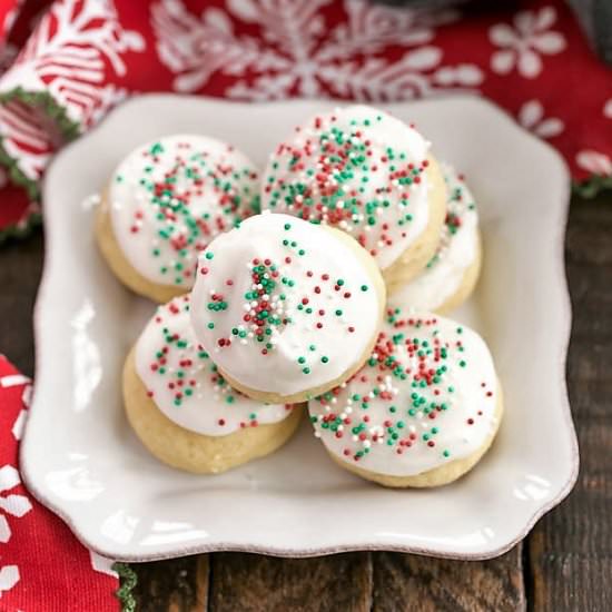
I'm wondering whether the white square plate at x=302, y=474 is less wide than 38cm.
yes
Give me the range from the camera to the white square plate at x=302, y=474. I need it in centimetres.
Close to 46.4cm.
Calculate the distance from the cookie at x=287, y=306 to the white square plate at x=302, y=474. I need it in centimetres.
Roughly 7.4cm in a straight line.
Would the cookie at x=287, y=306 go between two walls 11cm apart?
yes
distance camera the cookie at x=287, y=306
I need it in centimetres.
Roughly 41.2cm.
